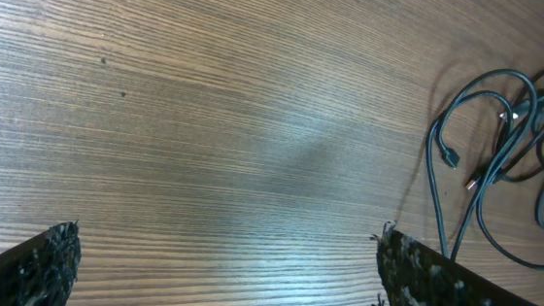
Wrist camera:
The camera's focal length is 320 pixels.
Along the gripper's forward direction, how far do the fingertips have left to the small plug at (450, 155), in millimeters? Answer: 240 millimeters
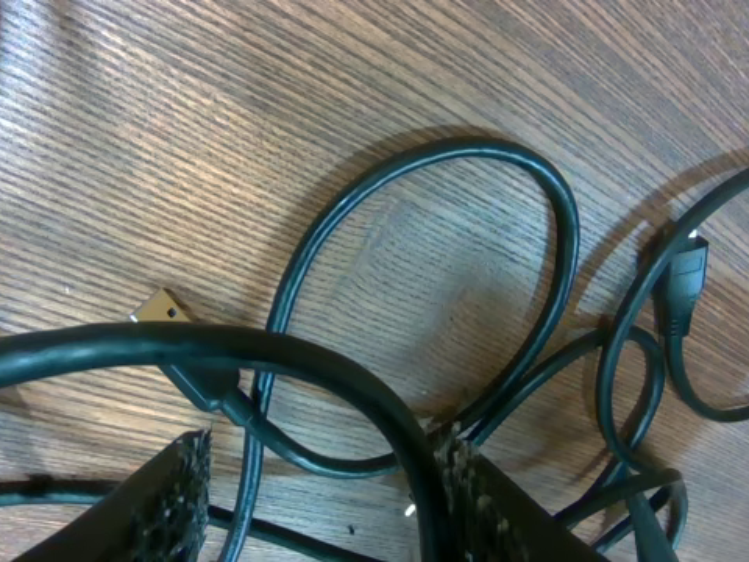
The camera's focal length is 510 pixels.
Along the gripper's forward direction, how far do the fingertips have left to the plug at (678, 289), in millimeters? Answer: 85 millimeters
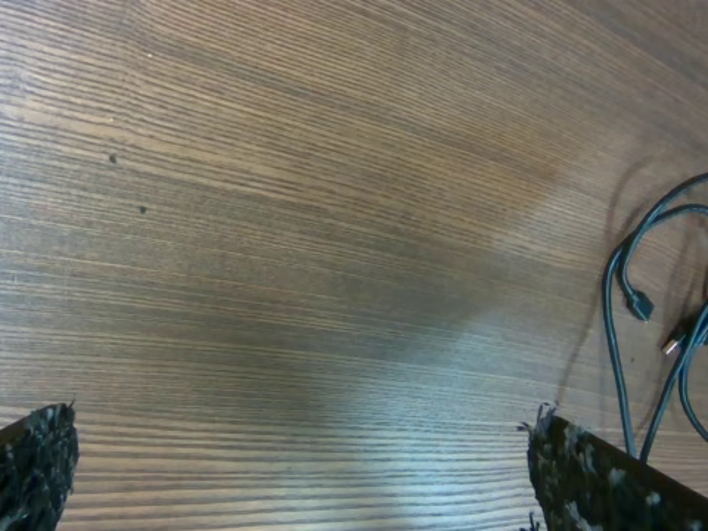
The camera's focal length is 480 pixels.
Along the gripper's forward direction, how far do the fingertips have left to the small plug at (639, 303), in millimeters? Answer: 240 millimeters
